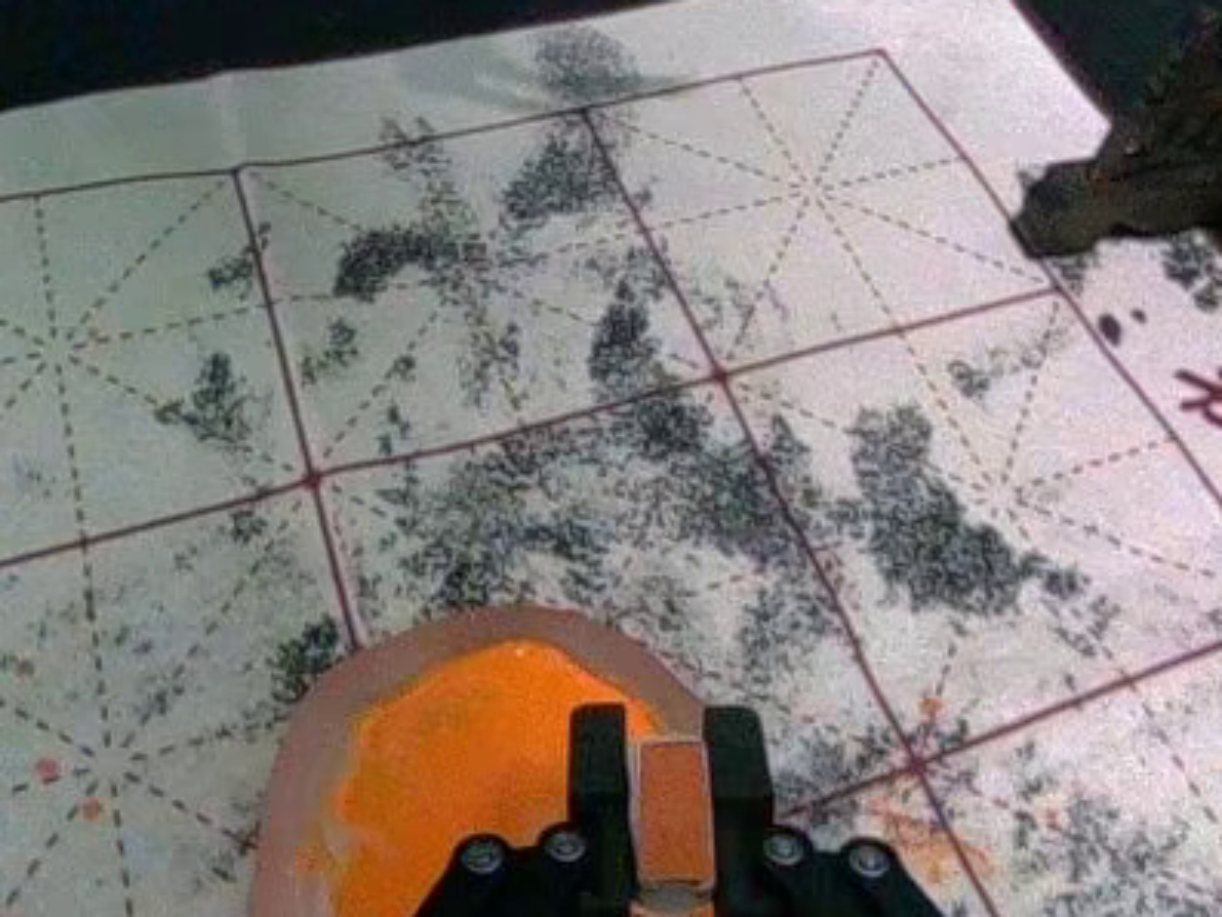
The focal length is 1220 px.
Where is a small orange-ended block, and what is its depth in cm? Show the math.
Position in the image: (672, 770)
Edges: (674, 740), (674, 912)
Span in the image = 912 - 740 = 172 px
Real span ~ 2.1 cm
Depth = focal length * real span / span in the image = 1220 * 2.1 / 172 = 14.9 cm
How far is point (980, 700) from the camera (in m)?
0.247
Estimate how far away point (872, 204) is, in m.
0.332
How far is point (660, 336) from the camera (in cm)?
29.9
